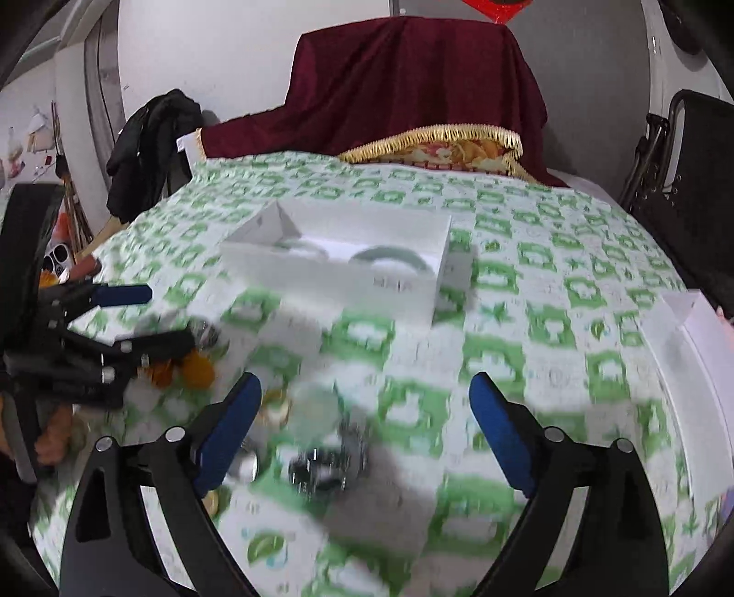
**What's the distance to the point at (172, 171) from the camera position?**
I'd estimate 84.5 cm.

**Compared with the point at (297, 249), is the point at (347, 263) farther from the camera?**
No.

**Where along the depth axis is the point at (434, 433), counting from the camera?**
Looks like 13.5 cm.

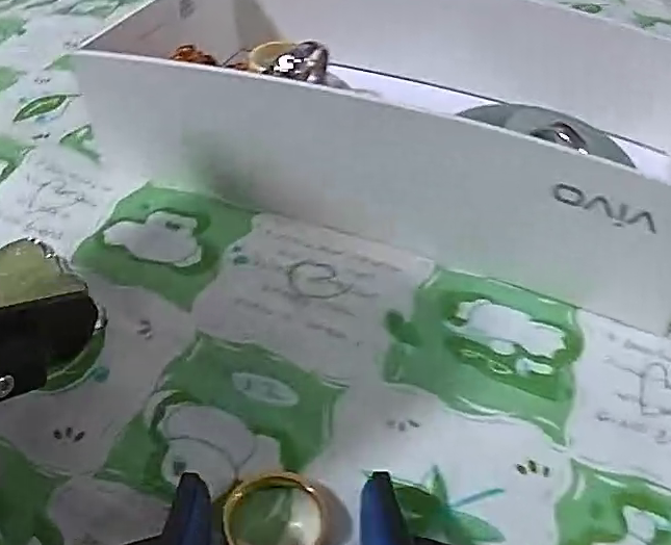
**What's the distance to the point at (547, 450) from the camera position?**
I'd estimate 13.0 cm.

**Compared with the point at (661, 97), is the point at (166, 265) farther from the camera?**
No.

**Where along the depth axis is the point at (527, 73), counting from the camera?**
Looks like 21.6 cm.

